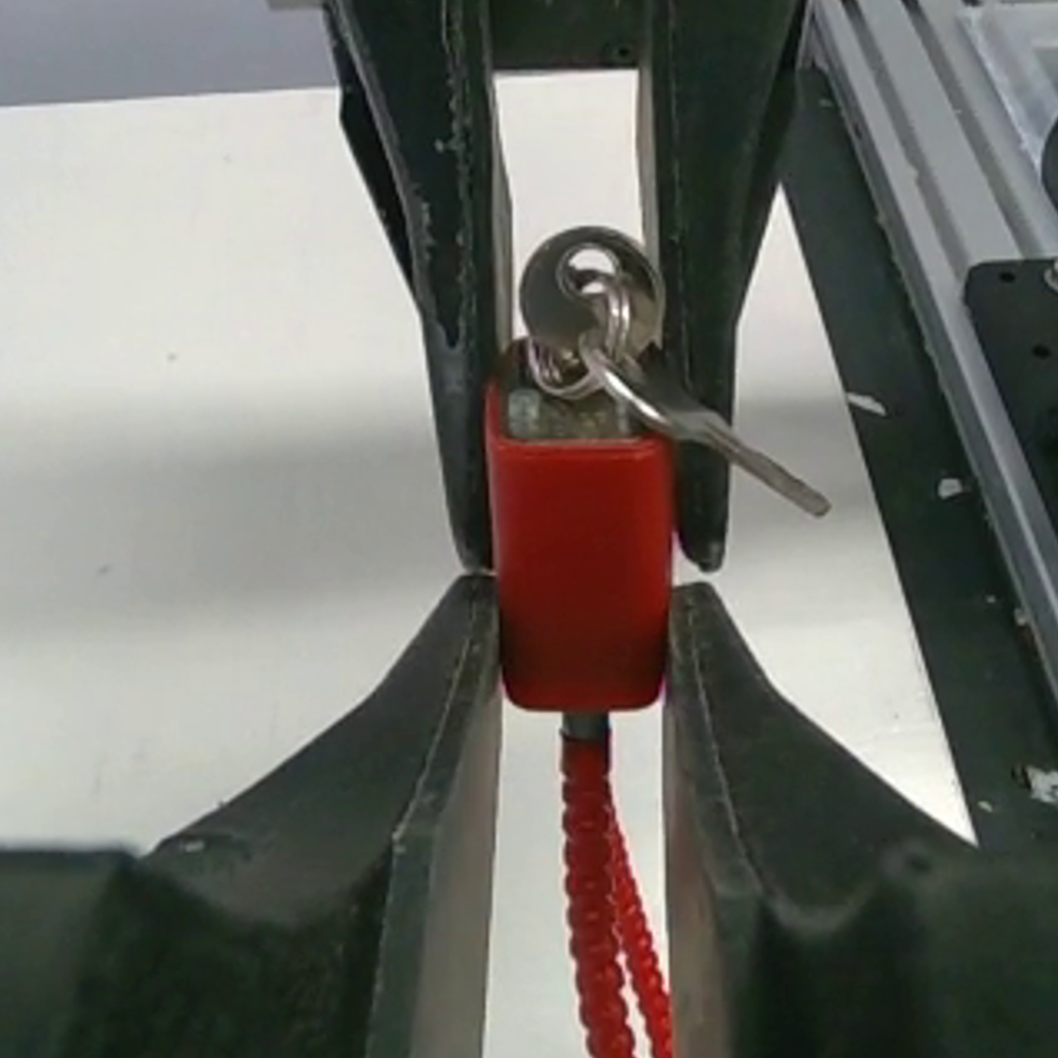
- the red lock depth (from camera): 5 in
